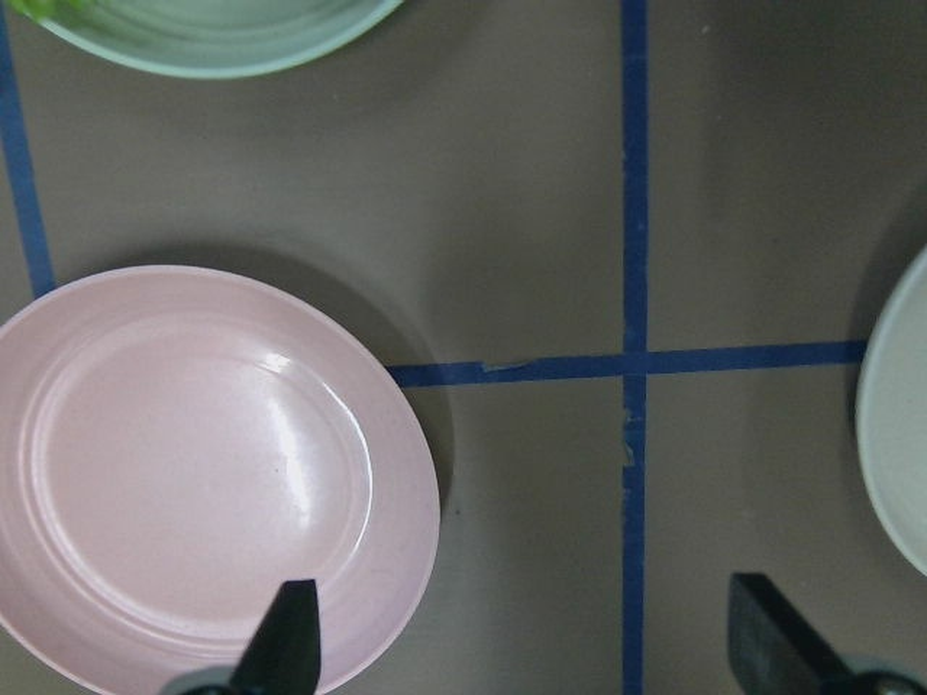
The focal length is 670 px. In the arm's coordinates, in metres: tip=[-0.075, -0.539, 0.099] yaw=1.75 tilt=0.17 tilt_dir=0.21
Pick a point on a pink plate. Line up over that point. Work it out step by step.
Pink plate: pixel (203, 478)
Spot straight below the gripper: (496, 411)
Error right in the image ≈ -0.122 m
Error up in the image ≈ -0.028 m
Image right, in the arm's axes = (cos(yaw), sin(yaw)) = (cos(1.75), sin(1.75)) = (-0.178, 0.984)
Image up, in the arm's axes = (-sin(yaw), cos(yaw)) = (-0.984, -0.178)
Move = error right × image right + error up × image up = -0.122 × (-0.178, 0.984) + (-0.028) × (-0.984, -0.178) = (0.049, -0.115) m
Target = tip + move = (-0.075, -0.539) + (0.049, -0.115) = (-0.026, -0.654) m
Length of the move = √(0.049² + (-0.115)²) = 0.125 m
Already lined up (within 0.02 m)? 0.125 ≥ 0.02, so no
